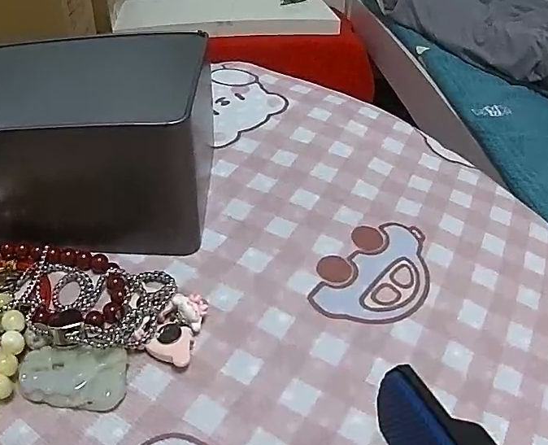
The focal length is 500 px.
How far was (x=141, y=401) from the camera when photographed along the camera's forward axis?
0.165 meters

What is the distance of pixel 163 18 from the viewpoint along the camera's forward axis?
1.306 meters

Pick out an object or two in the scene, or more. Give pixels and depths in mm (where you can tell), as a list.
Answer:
- pale green jade pendant (76,380): 163 mm
- red stool (307,54): 1318 mm
- pale yellow bead bracelet (13,342)
- box (63,148): 178 mm

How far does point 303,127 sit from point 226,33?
1.106 m

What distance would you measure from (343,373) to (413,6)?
1226 mm

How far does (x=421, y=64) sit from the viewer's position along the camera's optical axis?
1.103 m

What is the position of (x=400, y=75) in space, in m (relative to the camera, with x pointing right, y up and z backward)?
(0.332, 0.369, -1.221)

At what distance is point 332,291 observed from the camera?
0.209 metres

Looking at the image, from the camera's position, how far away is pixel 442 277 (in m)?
0.217

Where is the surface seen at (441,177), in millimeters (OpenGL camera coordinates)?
(95, 25, -271)

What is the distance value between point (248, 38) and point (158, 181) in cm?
118.2

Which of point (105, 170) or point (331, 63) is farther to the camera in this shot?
point (331, 63)

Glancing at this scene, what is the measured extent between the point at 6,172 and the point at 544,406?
23.9 centimetres

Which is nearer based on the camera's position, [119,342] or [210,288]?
[119,342]

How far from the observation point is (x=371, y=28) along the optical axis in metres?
1.390

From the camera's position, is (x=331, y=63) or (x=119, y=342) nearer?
(x=119, y=342)

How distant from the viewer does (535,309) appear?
207 millimetres

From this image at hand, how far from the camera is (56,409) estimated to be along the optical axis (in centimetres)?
15.9
